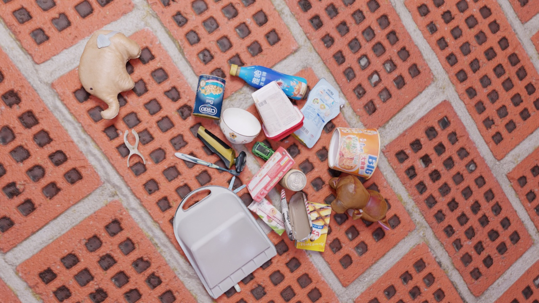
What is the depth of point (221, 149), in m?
1.038
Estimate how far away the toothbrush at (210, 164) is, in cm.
107.8
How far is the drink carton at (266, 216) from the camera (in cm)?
110.5
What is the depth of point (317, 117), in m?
1.113
